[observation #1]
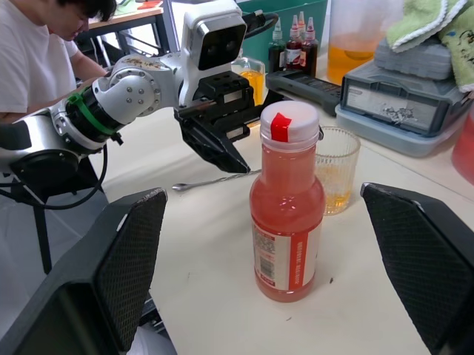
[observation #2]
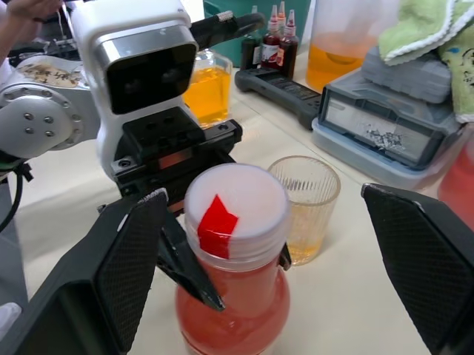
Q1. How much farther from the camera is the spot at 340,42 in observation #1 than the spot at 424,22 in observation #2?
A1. 27.0 centimetres

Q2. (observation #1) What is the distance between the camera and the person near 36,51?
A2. 82.8 centimetres

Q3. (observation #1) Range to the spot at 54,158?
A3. 30.4 centimetres

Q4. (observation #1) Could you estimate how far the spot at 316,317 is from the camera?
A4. 26.8 centimetres

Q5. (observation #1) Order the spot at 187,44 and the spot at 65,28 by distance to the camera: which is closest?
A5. the spot at 187,44

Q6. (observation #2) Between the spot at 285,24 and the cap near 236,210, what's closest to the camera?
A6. the cap near 236,210

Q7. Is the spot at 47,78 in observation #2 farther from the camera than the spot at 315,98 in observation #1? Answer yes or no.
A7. no

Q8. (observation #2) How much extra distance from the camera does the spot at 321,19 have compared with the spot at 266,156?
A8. 9.1 centimetres

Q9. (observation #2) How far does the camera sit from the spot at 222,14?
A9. 18.0 centimetres

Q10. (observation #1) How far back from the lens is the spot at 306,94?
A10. 59.2 centimetres

